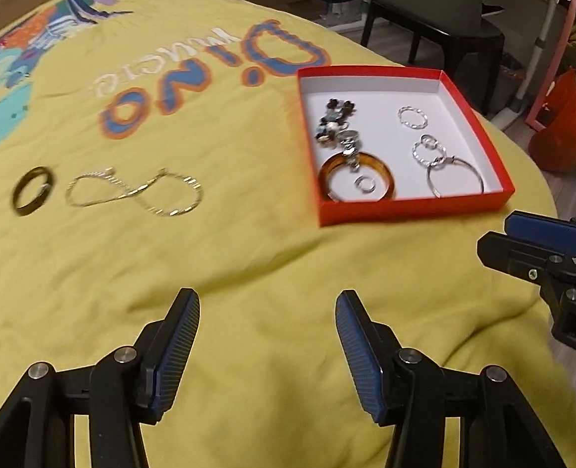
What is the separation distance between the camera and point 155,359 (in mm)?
73

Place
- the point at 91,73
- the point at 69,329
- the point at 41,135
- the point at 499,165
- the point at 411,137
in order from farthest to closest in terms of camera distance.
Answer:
the point at 91,73 → the point at 41,135 → the point at 411,137 → the point at 499,165 → the point at 69,329

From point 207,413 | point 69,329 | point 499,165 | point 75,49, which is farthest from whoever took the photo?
point 75,49

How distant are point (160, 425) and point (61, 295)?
156 millimetres

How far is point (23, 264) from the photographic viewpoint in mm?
244

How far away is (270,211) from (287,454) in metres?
0.204

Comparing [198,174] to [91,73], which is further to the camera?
[91,73]

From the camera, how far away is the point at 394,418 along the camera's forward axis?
0.064 meters

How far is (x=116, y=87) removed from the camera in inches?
15.95

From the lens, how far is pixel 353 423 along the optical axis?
7.48 inches

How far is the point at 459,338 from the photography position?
19.9cm

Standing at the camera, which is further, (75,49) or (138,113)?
(75,49)

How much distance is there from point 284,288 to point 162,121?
26.4cm

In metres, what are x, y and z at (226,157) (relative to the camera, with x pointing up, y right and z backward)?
(0.080, -0.064, -0.310)

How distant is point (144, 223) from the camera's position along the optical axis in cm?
27.0

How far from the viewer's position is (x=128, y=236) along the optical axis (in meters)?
0.261

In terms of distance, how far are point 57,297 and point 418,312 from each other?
0.323 metres

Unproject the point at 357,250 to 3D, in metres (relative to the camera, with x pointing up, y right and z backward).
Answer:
(-0.014, 0.058, -0.253)

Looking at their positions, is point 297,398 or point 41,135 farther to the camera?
point 41,135

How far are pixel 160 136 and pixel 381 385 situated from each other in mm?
353

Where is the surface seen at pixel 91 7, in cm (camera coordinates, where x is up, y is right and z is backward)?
(89.4, -76.8, -77.7)

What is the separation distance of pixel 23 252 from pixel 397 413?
37.6 cm

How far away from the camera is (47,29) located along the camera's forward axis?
0.720 m
